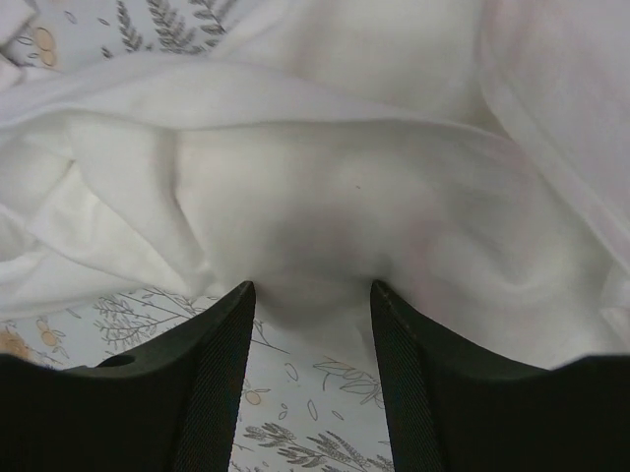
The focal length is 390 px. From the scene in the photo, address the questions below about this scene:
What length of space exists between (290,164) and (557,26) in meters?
0.091

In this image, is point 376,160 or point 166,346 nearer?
point 166,346

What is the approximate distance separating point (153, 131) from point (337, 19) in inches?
2.90

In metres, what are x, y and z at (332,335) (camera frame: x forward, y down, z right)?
(0.173, 0.043, 0.008)

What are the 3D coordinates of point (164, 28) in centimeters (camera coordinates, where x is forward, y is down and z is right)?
(15.8, -8.8, -6.2)

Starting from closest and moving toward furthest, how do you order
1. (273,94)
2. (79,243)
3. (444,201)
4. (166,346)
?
(166,346), (273,94), (444,201), (79,243)

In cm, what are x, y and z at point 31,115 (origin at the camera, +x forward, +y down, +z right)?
(13.2, -4.3, -9.8)

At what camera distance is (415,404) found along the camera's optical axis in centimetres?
8.1

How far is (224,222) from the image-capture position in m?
0.147

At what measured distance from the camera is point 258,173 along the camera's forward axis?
139 millimetres

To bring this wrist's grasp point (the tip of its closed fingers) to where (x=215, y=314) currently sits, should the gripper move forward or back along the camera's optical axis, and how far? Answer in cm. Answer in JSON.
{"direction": "back", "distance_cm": 4.1}

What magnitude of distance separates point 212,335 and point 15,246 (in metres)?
0.170

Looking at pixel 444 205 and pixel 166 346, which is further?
pixel 444 205

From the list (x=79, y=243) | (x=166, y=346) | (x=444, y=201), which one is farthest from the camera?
(x=79, y=243)

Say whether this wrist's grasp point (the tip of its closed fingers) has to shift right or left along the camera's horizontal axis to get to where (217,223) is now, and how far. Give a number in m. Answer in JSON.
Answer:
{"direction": "left", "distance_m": 0.036}

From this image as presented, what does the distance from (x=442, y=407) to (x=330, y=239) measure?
0.089 m

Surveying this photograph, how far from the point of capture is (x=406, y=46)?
128 millimetres

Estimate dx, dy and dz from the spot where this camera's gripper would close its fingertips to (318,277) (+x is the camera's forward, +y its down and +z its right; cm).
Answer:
(0.7, -0.4, 0.3)

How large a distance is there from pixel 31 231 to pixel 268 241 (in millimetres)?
100

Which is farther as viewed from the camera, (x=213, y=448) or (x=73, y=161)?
(x=73, y=161)

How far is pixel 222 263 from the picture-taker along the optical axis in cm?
15.4

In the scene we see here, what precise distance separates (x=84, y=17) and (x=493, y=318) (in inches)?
8.44

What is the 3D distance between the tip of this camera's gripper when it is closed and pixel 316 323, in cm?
2.7

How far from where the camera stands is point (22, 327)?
0.859 ft

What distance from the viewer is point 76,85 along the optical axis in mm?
131

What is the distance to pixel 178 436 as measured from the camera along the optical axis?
0.224 ft

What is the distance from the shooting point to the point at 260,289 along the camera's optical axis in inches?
6.35
